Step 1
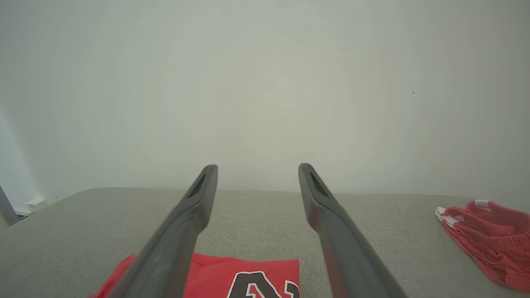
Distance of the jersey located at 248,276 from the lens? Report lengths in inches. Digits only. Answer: 8.6
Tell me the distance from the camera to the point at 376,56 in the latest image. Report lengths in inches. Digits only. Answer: 19.6
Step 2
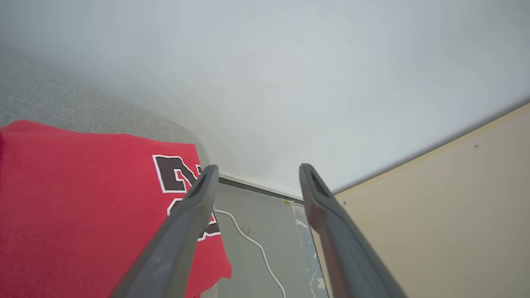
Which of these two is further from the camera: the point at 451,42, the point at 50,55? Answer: point at 451,42
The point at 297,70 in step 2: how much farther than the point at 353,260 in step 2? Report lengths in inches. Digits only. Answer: 14.1
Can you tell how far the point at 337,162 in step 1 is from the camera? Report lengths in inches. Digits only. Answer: 23.7
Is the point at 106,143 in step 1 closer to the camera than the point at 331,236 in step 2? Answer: No
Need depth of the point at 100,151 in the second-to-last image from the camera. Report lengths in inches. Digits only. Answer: 29.4
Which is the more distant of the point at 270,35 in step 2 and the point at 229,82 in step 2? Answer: point at 229,82 in step 2
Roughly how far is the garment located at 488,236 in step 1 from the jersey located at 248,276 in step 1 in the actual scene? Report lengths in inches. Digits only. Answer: 12.3
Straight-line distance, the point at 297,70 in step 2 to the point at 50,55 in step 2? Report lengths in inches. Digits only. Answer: 17.6
